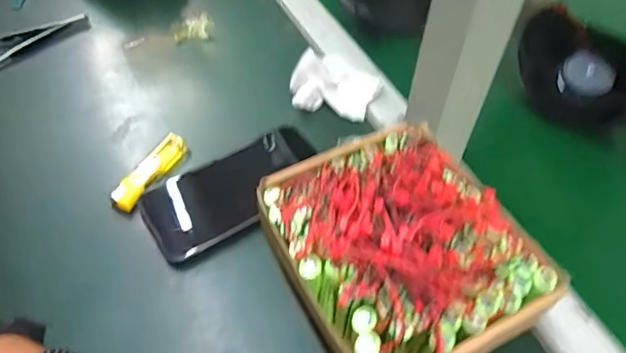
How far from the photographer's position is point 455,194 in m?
0.322

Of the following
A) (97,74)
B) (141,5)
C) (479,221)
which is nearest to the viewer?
(479,221)

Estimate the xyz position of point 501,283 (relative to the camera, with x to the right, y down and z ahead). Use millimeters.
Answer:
(116, 65, 310)

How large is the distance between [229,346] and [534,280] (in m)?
0.200

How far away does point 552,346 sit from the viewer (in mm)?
337

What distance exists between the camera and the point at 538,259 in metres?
0.319

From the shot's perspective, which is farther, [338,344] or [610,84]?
[610,84]

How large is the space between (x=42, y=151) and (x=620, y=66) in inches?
20.23

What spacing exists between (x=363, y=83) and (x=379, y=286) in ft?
0.752

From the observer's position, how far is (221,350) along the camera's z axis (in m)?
0.332

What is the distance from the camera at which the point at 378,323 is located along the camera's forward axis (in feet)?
0.981

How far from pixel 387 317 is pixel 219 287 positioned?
12.7cm

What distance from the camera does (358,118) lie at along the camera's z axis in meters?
0.464

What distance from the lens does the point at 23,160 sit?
1.418 ft

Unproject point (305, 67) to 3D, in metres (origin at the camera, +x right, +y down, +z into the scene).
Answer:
(-0.007, -0.097, 0.451)

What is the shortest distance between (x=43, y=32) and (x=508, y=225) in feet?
1.594

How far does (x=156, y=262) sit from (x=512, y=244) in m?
0.251

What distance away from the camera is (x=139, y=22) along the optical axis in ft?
2.169

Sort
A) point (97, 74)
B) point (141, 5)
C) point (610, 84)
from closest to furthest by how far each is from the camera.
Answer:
1. point (610, 84)
2. point (97, 74)
3. point (141, 5)

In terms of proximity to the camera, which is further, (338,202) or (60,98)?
(60,98)

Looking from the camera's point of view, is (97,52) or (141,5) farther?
(141,5)

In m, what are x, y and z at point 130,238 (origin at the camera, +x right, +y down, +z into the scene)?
(-0.140, 0.047, 0.388)

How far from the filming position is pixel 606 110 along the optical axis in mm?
429
